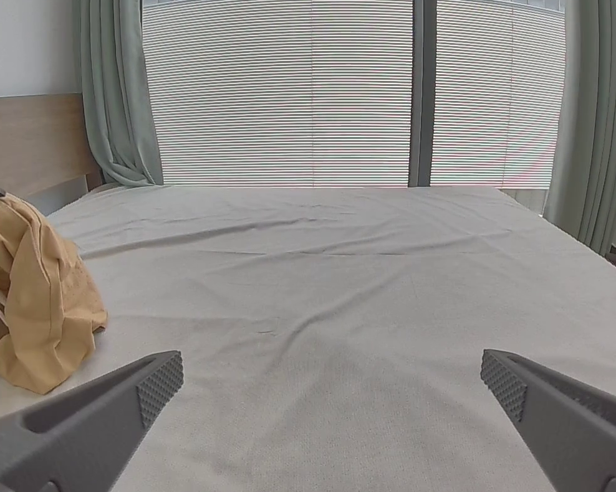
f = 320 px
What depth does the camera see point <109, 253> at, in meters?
0.839 m

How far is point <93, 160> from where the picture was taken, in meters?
1.406 m

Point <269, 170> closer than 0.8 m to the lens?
no

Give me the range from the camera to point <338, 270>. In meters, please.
0.755 m

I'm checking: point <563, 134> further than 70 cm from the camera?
yes

